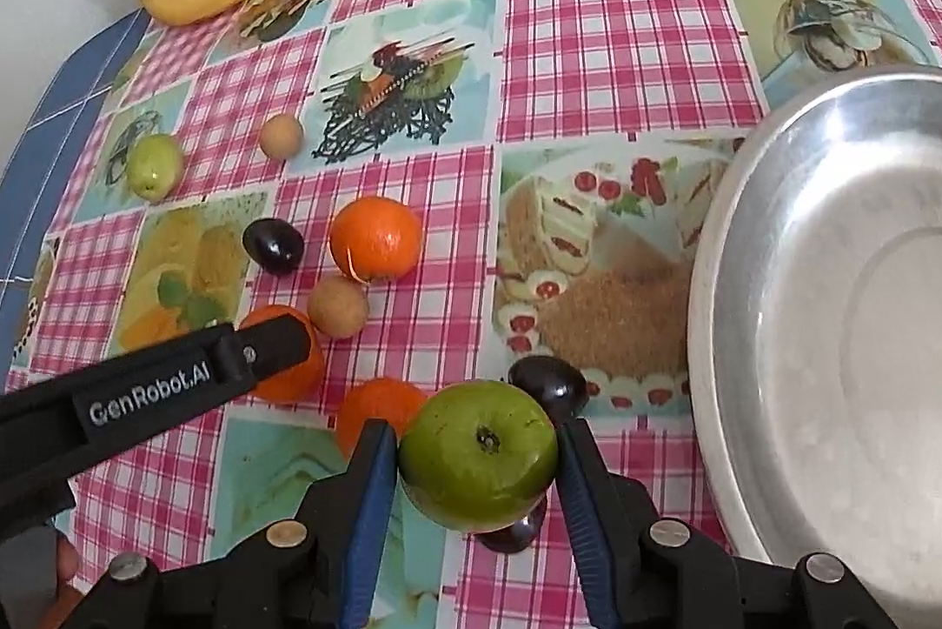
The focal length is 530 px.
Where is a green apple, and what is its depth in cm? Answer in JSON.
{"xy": [478, 454], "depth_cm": 10.2}
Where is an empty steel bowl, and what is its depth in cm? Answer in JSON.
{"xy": [760, 222], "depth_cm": 16.2}
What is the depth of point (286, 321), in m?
0.182
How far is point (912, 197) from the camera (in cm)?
15.8
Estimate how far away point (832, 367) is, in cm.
15.2
